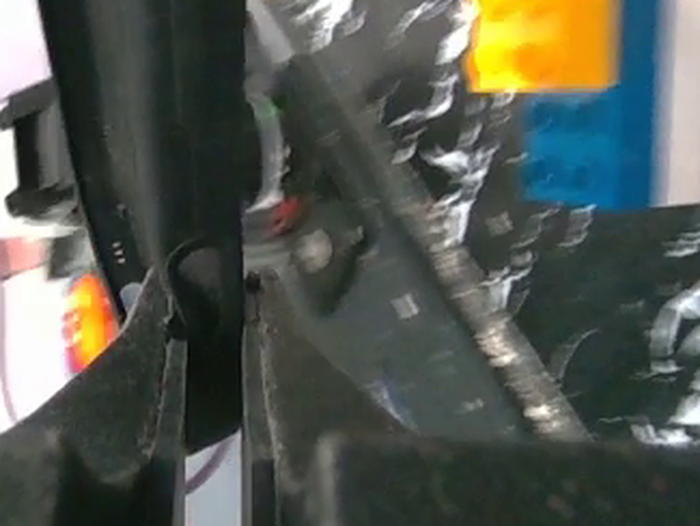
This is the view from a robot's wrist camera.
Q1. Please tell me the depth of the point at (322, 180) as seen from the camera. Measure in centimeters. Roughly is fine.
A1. 44

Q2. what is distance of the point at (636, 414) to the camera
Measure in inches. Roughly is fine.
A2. 11

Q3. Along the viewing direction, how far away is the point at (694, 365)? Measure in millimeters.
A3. 260

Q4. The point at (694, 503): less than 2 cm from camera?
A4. No

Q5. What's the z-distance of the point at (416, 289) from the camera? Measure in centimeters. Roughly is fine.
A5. 38

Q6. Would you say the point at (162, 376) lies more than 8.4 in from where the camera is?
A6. No

